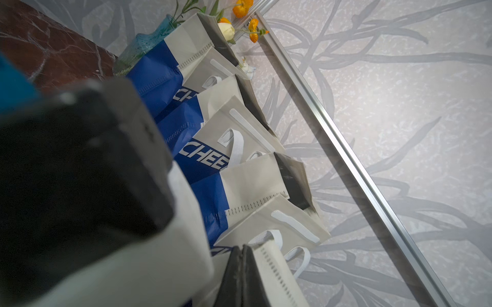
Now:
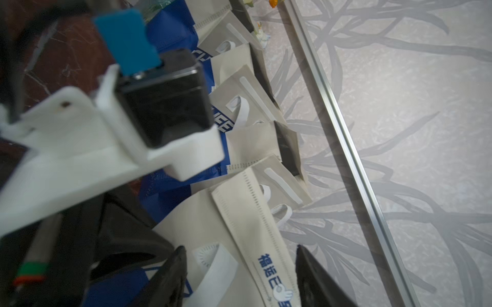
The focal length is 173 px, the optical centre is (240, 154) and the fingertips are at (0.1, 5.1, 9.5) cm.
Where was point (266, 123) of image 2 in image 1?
[265, 156]
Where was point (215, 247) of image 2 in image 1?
out of view
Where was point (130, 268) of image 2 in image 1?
out of view
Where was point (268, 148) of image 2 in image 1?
[272, 184]
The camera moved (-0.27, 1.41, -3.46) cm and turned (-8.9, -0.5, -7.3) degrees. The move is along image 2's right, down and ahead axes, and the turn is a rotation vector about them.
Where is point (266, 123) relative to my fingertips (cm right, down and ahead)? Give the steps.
Same point in image 1: (265, 156)
Lens distortion: small
Corrected for the turn = (265, 156) rotated by (8.9, 0.5, 7.3) degrees = (268, 132)
Parallax in y = 132 - 123 = 9 px, too small to triangulate
Depth ~ 24.6 cm
Right of the camera ~ 3.7 cm
Down from the camera ~ -4.1 cm
From the fingertips = (right, down, depth) - fingertips = (3.7, -4.1, 24.6) - (0.1, 5.1, 9.5) = (3.6, -9.2, 15.1) cm
Would the fingertips close on that exact spot? no
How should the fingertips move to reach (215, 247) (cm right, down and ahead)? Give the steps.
Same point in image 1: out of view, so can't triangulate
Depth ~ 14.1 cm
Right of the camera ~ -2.0 cm
Down from the camera ~ 7.0 cm
From the fingertips = (right, down, depth) - fingertips = (-2.0, 7.0, 14.1) - (0.1, 5.1, 9.5) = (-2.1, 1.9, 4.6) cm
Would the fingertips close on that exact spot? no
